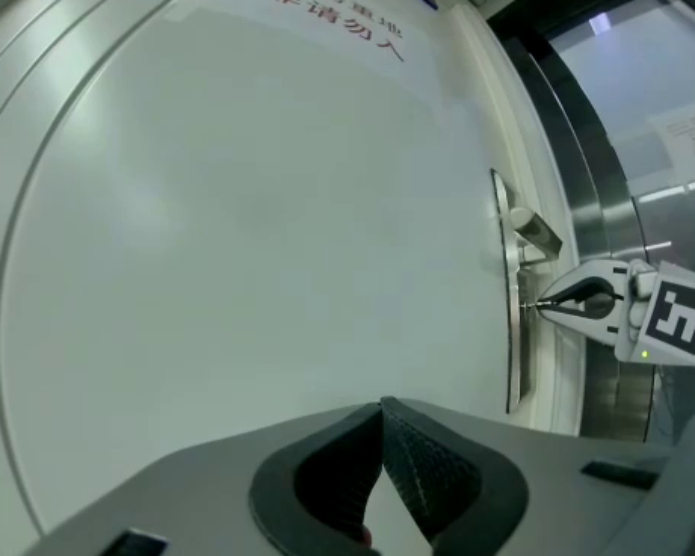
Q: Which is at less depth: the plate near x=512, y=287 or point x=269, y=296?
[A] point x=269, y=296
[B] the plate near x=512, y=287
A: A
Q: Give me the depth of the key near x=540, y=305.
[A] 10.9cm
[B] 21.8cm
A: B
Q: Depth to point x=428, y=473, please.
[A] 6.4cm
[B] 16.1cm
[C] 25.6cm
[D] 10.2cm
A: A
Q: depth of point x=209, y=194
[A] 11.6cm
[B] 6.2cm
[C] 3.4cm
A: A
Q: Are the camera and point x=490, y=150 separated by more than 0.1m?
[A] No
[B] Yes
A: B
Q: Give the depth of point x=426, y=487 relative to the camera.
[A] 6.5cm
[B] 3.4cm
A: A
